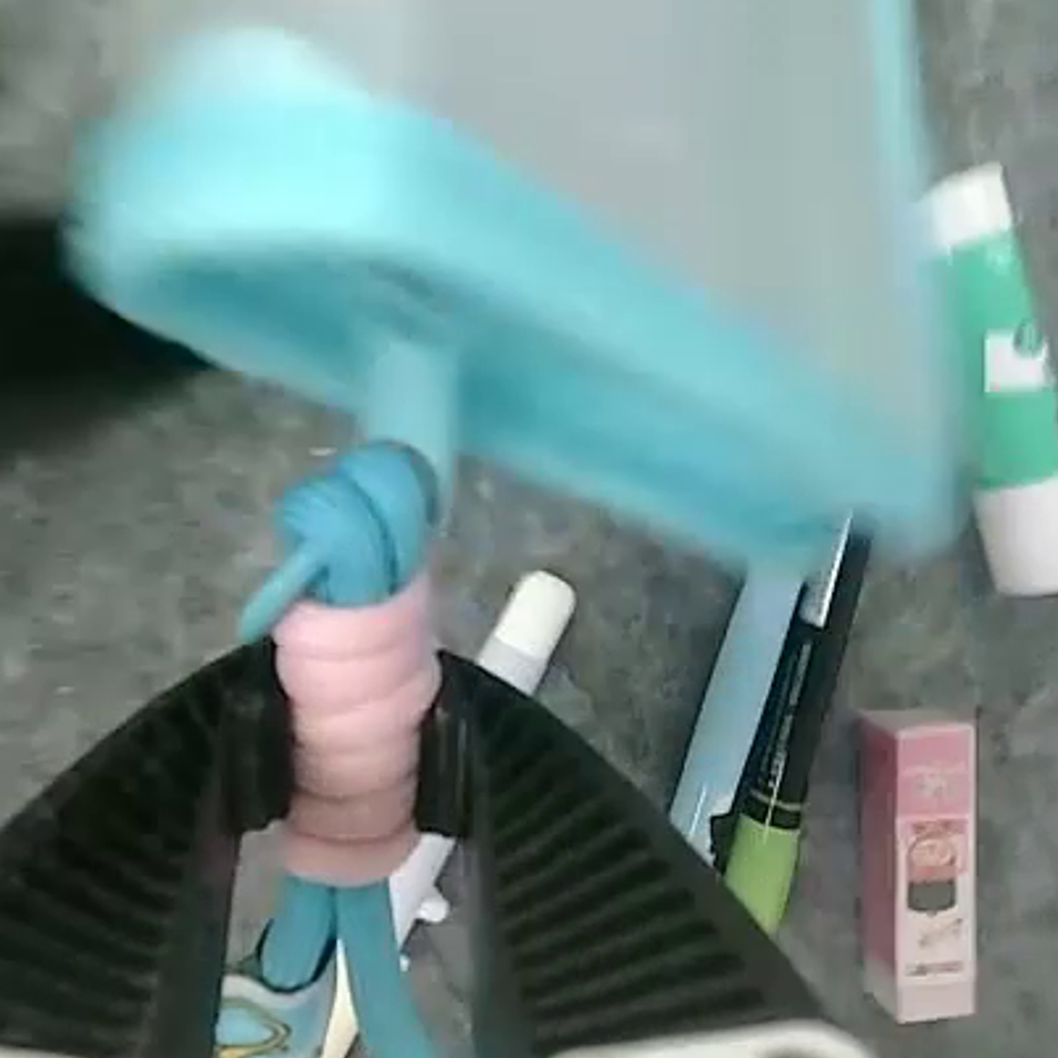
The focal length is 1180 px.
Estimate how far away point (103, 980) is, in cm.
8.4
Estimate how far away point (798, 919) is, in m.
0.24
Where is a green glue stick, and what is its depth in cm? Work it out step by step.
Position in the image: (1032, 509)
Edges: (943, 182), (1056, 593)
Size in the image = sqrt((1056 - 943)^2 + (593 - 182)^2) = 426 px
Physical size ≈ 8.0 cm
Depth = focal length * physical size / size in the image = 1180 * 8.0 / 426 = 22.2 cm
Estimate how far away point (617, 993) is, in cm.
8.5
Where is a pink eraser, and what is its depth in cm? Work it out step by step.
Position in the image: (917, 754)
Edges: (918, 711), (918, 1019)
Size in the image = 1019 - 711 = 308 px
Physical size ≈ 5.9 cm
Depth = focal length * physical size / size in the image = 1180 * 5.9 / 308 = 22.6 cm
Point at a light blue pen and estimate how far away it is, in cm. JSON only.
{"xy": [764, 609], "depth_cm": 22.8}
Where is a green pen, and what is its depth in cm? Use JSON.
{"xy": [759, 877], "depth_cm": 22.8}
